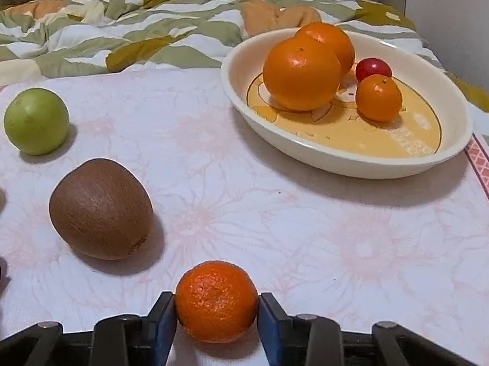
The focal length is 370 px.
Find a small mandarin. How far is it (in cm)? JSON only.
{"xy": [217, 300], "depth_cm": 12.9}
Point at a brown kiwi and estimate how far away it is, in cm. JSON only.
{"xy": [102, 210], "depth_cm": 17.6}
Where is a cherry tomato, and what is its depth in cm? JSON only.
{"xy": [374, 69], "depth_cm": 26.8}
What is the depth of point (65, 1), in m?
0.983
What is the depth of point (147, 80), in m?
0.320
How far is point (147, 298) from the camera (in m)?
0.181
